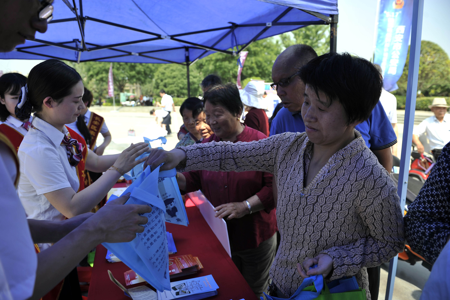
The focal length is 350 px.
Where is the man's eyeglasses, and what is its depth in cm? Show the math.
Pixel: (282, 82)
Edge pixels: (271, 87), (297, 74)
Size in the image = √((297 − 271)² + (87 − 74)²) = 29 px
Actual size ≈ 12.4 cm
Depth = focal length × actual size ÷ size in the image = 350 × 12.4 ÷ 29 = 149.7 cm
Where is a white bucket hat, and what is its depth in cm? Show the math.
Pixel: (253, 94)
Edge pixels: (253, 80), (253, 107)
Size in the image = 107 − 80 = 27 px
Actual size ≈ 24.6 cm
Depth = focal length × actual size ÷ size in the image = 350 × 24.6 ÷ 27 = 318.9 cm
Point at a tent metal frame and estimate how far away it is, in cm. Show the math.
Pixel: (175, 38)
Edge pixels: (15, 49), (337, 27)
Size in the image = √((337 − 15)² + (49 − 27)²) = 323 px
Actual size ≈ 289.6 cm
Depth = focal length × actual size ÷ size in the image = 350 × 289.6 ÷ 323 = 313.8 cm
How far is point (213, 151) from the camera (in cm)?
119.6
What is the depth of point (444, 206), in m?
0.90
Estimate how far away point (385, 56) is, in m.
2.95
